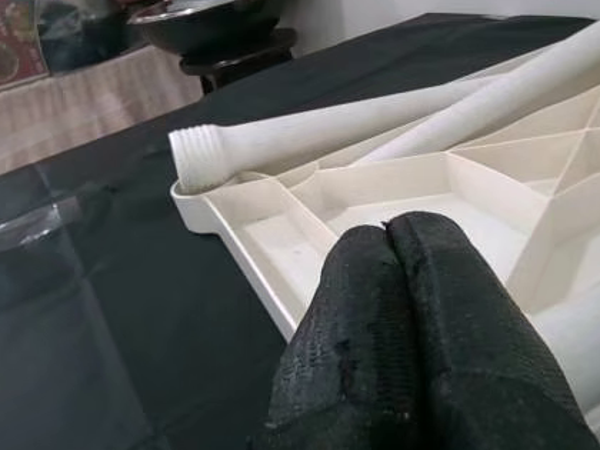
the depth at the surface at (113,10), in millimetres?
1326 mm.
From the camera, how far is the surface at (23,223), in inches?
23 in.
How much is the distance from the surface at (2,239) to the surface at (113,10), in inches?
37 in.
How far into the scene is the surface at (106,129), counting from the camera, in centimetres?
137 cm.
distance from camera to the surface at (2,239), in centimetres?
55 cm.
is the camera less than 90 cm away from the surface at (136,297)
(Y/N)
Y.
